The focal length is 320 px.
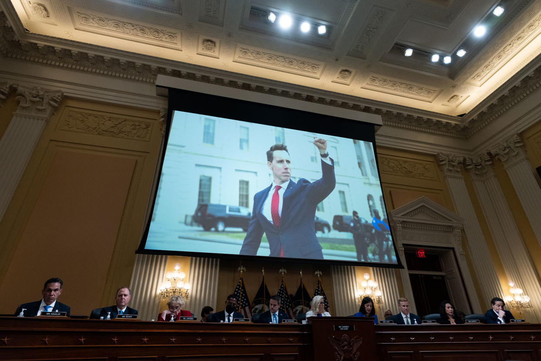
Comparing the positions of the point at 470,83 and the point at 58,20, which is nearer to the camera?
the point at 58,20

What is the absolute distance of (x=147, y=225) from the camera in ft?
19.1

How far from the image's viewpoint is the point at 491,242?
817 cm

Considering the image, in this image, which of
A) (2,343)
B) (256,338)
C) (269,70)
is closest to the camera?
(2,343)

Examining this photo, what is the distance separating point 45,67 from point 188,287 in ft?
19.7

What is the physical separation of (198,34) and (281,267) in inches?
226

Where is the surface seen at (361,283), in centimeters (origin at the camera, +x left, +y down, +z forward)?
(-191, 215, 673)

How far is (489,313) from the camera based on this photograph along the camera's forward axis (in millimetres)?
5195

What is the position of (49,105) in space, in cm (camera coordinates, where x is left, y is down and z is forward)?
(473, -161, 689)

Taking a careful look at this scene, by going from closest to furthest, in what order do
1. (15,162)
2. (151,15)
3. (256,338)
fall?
(256,338)
(15,162)
(151,15)

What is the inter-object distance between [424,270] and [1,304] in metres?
8.54

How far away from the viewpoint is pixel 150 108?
7586mm

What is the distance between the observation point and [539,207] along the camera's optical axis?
731cm

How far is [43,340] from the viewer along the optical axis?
266cm

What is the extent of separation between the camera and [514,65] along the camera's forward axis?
831cm

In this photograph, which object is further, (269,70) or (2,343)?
(269,70)

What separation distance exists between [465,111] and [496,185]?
2.66 metres

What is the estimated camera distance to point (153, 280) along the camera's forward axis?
572 centimetres

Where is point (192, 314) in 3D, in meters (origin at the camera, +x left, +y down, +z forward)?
(1.32, 2.26, 5.44)

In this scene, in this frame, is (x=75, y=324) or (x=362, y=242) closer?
(x=75, y=324)

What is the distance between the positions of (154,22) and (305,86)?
3974 millimetres

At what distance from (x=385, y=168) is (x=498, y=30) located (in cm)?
408

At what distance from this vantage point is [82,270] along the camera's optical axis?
18.4 ft
